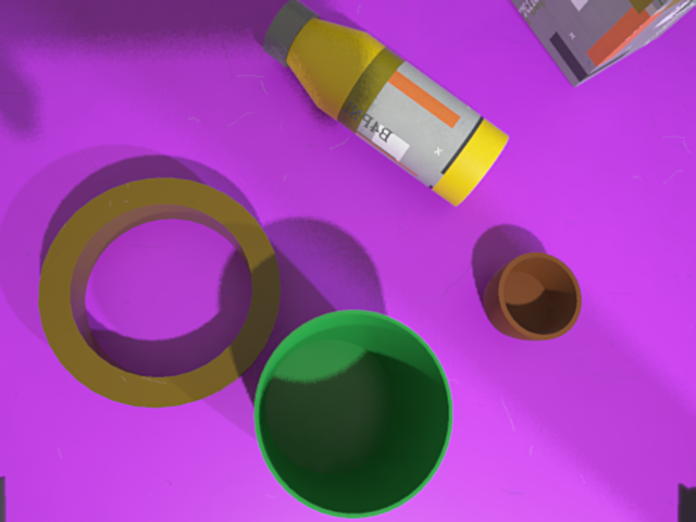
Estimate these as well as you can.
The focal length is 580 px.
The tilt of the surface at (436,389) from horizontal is 89 degrees.
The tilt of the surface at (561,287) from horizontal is 85 degrees.
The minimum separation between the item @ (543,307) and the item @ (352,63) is 3.7 centimetres.
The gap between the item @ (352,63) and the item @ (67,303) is 6.5 centimetres.
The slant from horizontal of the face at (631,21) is 90 degrees.
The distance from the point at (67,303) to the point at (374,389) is 14.2 centimetres.
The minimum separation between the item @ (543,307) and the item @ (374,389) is 5.3 centimetres.
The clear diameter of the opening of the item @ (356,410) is 7.0 centimetres.
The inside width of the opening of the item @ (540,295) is 3.7 centimetres.
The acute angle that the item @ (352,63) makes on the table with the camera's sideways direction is 35 degrees.
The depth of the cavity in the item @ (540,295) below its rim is 2.3 centimetres.
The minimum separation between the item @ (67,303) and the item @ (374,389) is 0.6 centimetres.
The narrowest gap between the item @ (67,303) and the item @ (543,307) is 10.2 centimetres.
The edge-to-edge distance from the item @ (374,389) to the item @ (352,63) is 7.8 centimetres.
